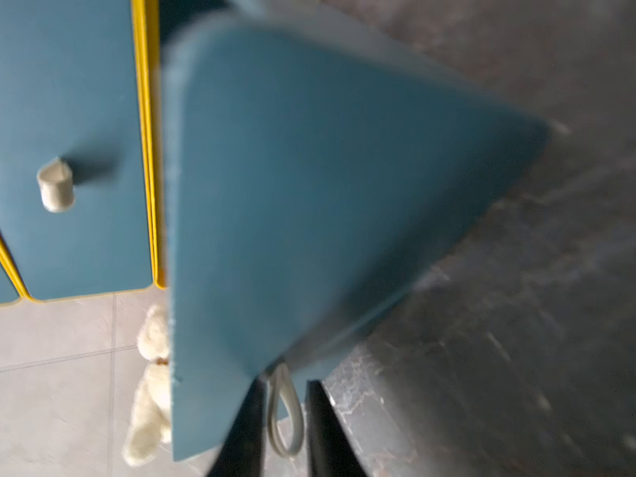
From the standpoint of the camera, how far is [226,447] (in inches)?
2.65

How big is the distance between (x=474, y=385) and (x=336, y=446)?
38 millimetres

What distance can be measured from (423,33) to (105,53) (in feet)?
0.38

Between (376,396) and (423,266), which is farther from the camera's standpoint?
(376,396)

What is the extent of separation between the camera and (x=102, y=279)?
0.16 meters

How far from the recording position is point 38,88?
0.09 meters

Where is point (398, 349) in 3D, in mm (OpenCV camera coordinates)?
(26, 35, 95)

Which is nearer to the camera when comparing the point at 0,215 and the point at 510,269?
the point at 510,269

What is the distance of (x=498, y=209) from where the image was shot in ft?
0.22

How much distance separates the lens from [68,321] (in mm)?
477

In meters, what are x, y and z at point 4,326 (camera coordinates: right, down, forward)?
(-0.581, 0.152, 0.429)

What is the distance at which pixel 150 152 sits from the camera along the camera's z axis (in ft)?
0.41

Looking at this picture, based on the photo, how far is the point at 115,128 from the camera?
0.370ft

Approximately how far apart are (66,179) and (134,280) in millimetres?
89

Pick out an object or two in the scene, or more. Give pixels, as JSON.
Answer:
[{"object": "bottom dark-teal drawer", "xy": [314, 186]}]

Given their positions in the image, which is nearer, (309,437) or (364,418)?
(309,437)

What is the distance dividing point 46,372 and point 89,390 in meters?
0.08

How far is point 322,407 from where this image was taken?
81mm
